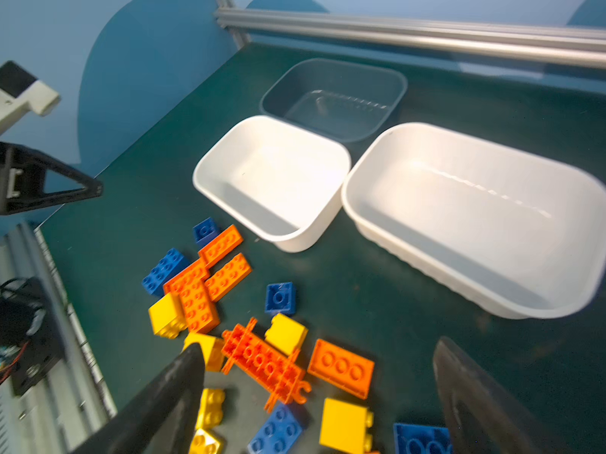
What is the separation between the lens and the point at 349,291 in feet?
1.05

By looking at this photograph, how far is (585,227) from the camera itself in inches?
9.45

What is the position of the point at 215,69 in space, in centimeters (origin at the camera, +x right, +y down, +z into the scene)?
(-25.6, -43.8, 73.5)

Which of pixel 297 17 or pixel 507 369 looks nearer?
pixel 507 369

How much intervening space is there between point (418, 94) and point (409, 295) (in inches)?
13.74

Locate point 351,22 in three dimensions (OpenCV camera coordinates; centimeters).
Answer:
(9.8, -38.4, 48.0)

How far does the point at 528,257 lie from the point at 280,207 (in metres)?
0.33

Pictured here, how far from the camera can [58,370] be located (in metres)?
0.40

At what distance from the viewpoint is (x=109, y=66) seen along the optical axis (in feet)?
1.92

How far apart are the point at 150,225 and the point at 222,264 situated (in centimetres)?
19.4

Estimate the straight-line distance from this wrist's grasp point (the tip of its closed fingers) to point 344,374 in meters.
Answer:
0.21

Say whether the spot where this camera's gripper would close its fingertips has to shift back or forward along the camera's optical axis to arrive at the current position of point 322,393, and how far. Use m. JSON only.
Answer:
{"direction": "forward", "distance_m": 0.184}

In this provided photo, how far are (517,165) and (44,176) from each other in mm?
519

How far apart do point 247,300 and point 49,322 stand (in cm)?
34.4

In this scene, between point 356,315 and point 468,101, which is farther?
point 468,101

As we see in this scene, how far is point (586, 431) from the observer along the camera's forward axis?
212 mm

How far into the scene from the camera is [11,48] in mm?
485

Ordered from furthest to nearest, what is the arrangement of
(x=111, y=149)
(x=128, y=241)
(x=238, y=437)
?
(x=111, y=149)
(x=128, y=241)
(x=238, y=437)

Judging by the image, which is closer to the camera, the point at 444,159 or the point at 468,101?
the point at 444,159

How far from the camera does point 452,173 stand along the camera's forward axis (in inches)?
13.67

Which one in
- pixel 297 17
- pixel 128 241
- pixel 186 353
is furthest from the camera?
pixel 297 17

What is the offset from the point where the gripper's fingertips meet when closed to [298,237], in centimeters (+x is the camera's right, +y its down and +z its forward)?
(-0.8, -3.4, 21.5)

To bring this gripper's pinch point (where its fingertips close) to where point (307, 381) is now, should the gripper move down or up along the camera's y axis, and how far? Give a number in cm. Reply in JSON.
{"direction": "down", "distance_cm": 11.4}

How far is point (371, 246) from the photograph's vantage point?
0.34m

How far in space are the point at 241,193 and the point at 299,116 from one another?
0.19 m

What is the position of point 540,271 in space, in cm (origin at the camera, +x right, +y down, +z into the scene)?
(25.7, 4.5, 26.8)

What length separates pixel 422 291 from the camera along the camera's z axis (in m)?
0.30
